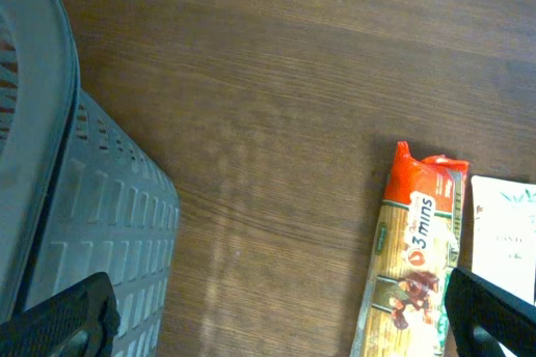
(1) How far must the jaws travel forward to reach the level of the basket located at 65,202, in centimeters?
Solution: 5.6
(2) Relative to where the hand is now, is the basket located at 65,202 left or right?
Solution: left
